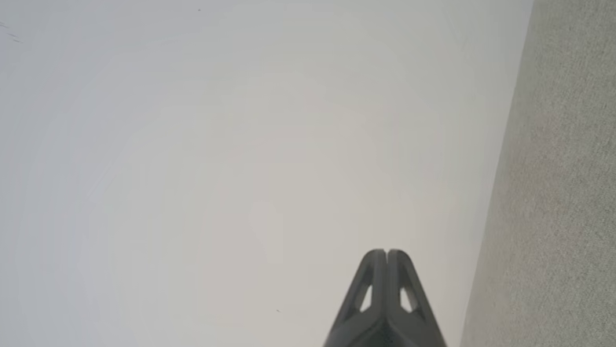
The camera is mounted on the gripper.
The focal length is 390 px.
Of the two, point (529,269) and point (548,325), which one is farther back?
point (529,269)
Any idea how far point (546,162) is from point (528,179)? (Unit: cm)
3.7
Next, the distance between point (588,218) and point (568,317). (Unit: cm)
6.7
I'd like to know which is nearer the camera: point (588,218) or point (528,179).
point (588,218)
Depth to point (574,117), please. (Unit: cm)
21.2
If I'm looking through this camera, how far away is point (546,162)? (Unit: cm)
24.9
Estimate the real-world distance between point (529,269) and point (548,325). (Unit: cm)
4.7
